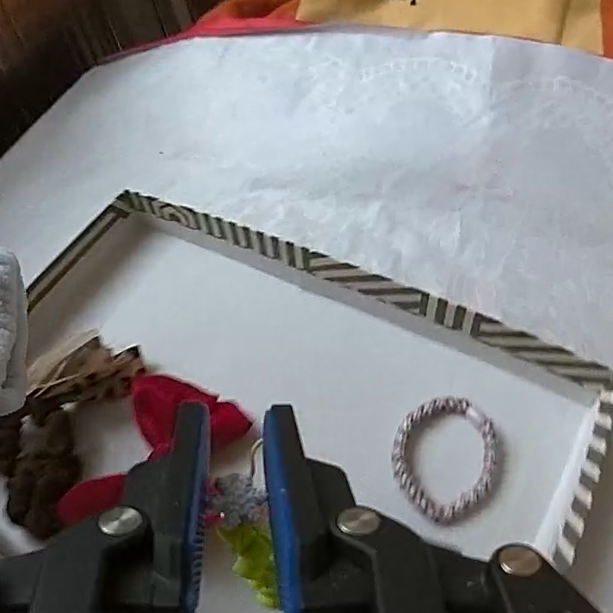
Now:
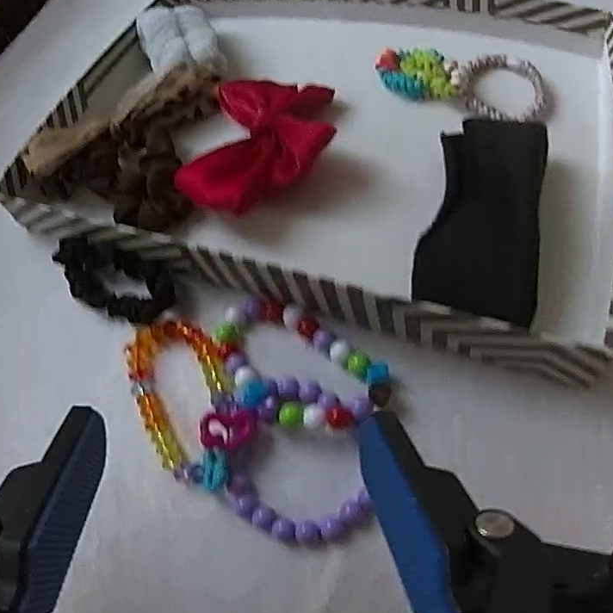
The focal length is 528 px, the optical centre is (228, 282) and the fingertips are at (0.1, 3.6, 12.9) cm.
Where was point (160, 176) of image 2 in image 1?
[49, 488]
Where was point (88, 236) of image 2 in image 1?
out of view
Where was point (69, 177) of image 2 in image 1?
out of view
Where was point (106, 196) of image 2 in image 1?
[5, 477]
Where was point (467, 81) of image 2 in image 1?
[407, 438]
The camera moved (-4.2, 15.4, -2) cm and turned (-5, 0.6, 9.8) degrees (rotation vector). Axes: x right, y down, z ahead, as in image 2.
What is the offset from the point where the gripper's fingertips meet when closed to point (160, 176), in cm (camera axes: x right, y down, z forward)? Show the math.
Match in image 1: (49, 488)
Lens distortion: too large to triangulate
Depth by eye ≈ 27.3 cm
Right of the camera = (x - centre x) * depth / focal length = (160 - 228) * 27.3 / 528 = -3.5 cm
Down from the camera = (y - centre y) * depth / focal length = (176 - 282) * 27.3 / 528 = -5.5 cm
From the fingertips = (right, down, depth) - fingertips = (-3.5, -5.5, 27.3) - (0.1, 3.6, 12.9) = (-3.6, -9.1, 14.4) cm
If I closed now, would that point be between the fingertips? no
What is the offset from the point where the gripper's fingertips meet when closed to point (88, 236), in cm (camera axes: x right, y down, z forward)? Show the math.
Match in image 1: out of view, so can't triangulate
Depth by eye ≈ 27.1 cm
Right of the camera ≈ -7.4 cm
Down from the camera ≈ -2.5 cm
From the fingertips = (right, down, depth) - fingertips = (-7.4, -2.5, 27.1) - (0.1, 3.6, 12.9) = (-7.5, -6.1, 14.2) cm
If I closed now, would that point be between the fingertips? no
